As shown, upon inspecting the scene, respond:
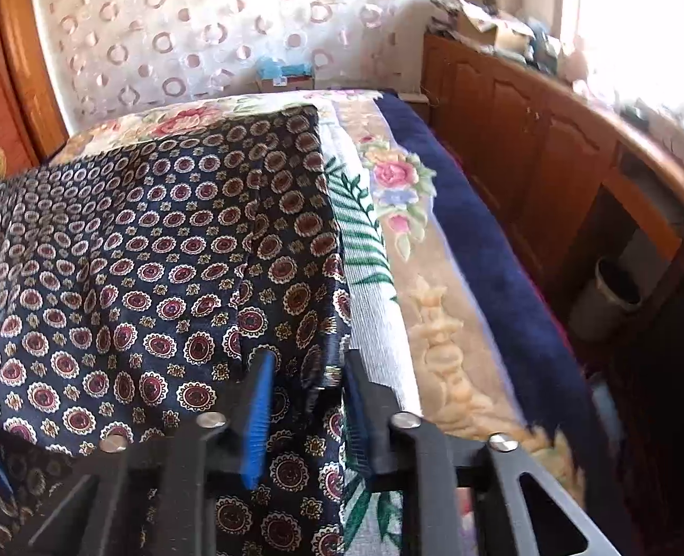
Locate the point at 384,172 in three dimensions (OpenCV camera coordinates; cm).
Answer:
(10.3, -24.5, 73.6)

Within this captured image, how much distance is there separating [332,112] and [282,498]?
3.651 feet

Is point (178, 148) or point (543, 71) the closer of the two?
point (178, 148)

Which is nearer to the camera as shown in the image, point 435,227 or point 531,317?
point 531,317

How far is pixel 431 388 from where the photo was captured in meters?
0.375

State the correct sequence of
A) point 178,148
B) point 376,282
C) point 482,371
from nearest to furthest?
1. point 376,282
2. point 178,148
3. point 482,371

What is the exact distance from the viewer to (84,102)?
137.8 cm

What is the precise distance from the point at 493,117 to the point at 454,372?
1.208 m

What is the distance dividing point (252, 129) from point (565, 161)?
3.436ft

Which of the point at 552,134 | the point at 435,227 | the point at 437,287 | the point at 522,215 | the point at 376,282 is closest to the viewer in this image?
the point at 376,282

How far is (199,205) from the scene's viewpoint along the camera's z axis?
0.182m

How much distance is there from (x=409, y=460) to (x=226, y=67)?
200.1 cm

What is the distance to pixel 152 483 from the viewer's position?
2.28 inches

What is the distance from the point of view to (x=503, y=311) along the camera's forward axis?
0.450m

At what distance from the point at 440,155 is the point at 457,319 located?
544mm

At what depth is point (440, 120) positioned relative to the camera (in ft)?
5.317

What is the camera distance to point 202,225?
0.174 metres

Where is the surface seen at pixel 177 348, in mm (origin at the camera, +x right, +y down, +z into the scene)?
(-70, 31, 127)

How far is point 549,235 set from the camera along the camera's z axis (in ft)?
3.212

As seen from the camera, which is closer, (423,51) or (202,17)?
(202,17)

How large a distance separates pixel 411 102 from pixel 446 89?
27.2 cm

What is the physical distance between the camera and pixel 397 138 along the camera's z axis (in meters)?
0.877

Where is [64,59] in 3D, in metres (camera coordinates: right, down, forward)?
(-1.655, -1.366, 1.103)
